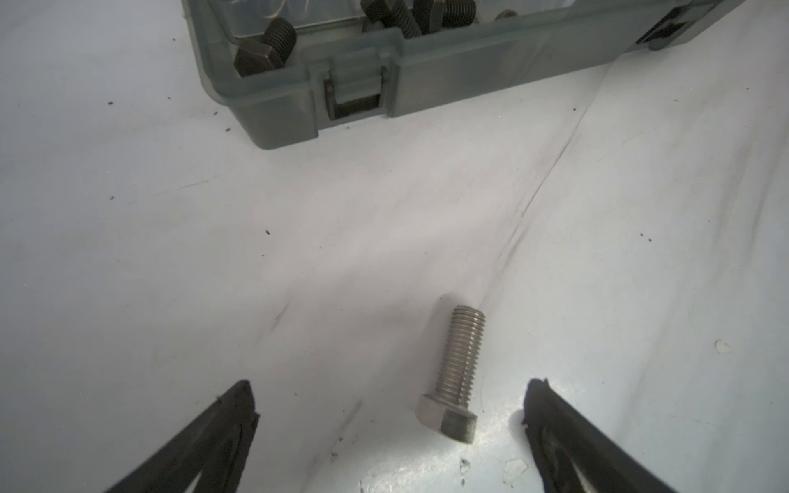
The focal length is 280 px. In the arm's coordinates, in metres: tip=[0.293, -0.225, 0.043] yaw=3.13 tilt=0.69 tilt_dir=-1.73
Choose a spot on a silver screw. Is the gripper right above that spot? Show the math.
Silver screw: at (442, 408)
Going straight down, the gripper lands at: (378, 373)
Error right in the picture ≈ 0.023 m
Error up in the picture ≈ -0.008 m
Picture right, in the arm's axes = (cos(yaw), sin(yaw)) = (cos(3.13), sin(3.13)) = (-1.000, 0.012)
Picture up, in the arm's axes = (-sin(yaw), cos(yaw)) = (-0.012, -1.000)
Move = error right × picture right + error up × picture up = 0.023 × (-1.000, 0.012) + (-0.008) × (-0.012, -1.000) = (-0.023, 0.008) m
Goal = tip + move = (0.293, -0.225) + (-0.023, 0.008) = (0.270, -0.217) m
Distance to move = √((-0.023)² + 0.008²) = 0.024 m
Lined up (within 0.02 m)? 0.024 ≥ 0.02, so no
